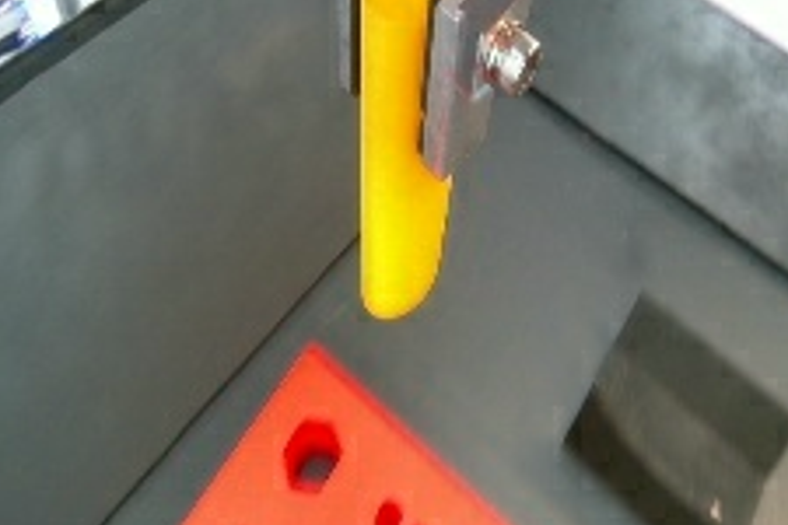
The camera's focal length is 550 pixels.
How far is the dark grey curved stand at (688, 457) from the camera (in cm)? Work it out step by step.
Real span ≈ 11.2 cm
Edges: (638, 509), (756, 389)
Span in the image = √((756 - 638)² + (509 - 389)²) = 168 px
Depth = focal length × real span / span in the image = 550 × 11.2 / 168 = 36.7 cm
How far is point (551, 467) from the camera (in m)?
0.40
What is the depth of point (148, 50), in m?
0.39
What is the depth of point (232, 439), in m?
0.41
